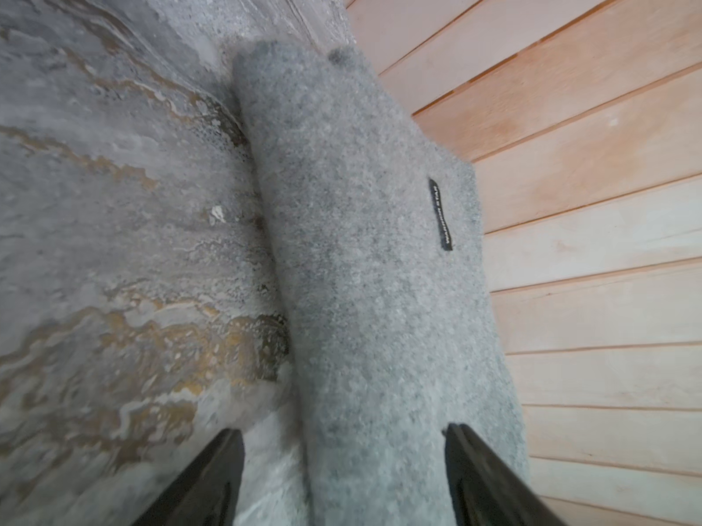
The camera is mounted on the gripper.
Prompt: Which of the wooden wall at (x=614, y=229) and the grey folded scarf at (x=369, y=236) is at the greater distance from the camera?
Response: the wooden wall

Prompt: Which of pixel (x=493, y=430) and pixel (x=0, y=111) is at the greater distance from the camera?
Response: pixel (x=493, y=430)

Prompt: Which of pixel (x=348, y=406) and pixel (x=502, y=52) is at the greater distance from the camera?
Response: pixel (x=502, y=52)

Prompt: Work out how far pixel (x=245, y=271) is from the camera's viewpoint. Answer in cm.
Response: 12.3 centimetres

